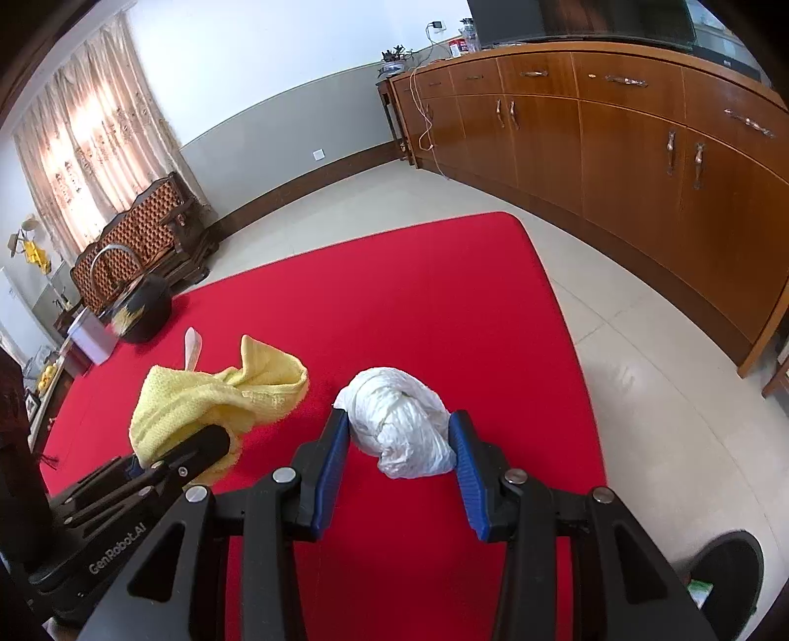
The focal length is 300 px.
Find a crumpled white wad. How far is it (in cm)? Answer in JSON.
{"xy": [402, 424], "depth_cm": 10.2}
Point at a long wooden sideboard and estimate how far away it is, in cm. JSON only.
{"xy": [617, 128], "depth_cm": 52.8}
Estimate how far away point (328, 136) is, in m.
2.06
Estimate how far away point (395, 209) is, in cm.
158.4
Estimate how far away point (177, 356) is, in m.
0.34
